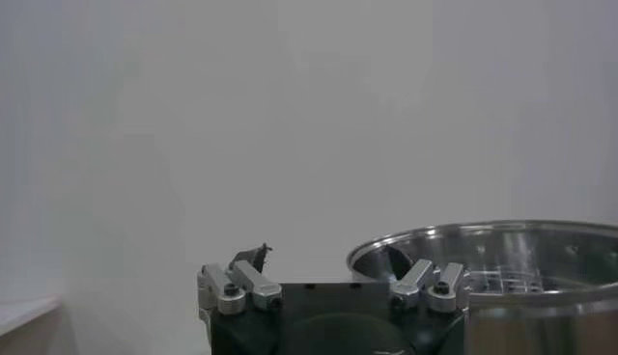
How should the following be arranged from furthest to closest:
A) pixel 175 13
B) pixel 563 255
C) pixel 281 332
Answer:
pixel 175 13, pixel 563 255, pixel 281 332

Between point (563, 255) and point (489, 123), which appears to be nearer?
point (563, 255)

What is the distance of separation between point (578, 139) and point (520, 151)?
0.435 ft

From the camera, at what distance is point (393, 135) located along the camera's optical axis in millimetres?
647

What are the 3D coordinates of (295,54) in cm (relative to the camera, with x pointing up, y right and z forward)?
(24.9, -2.9, 63.5)

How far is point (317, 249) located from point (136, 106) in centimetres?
46.2

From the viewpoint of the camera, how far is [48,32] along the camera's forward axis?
608 millimetres

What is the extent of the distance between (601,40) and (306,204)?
704 mm

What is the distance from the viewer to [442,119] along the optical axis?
0.65 meters

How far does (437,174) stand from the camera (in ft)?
2.14

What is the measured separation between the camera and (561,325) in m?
0.21

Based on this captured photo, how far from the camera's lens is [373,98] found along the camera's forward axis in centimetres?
64.3

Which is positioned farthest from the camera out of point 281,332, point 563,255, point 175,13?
point 175,13

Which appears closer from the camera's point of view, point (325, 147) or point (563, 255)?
point (563, 255)

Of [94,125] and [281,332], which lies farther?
[94,125]

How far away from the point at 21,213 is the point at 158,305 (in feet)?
1.08

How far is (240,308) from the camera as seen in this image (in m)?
0.15

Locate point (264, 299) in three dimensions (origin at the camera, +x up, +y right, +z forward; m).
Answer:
(-0.057, -0.022, 0.150)

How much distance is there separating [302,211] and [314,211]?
0.93 inches

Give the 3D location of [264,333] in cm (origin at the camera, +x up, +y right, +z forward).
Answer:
(-6.5, -2.0, 13.3)

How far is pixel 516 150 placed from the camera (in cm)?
65.6

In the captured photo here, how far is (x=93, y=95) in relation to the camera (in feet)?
2.04

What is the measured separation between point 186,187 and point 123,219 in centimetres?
14.5
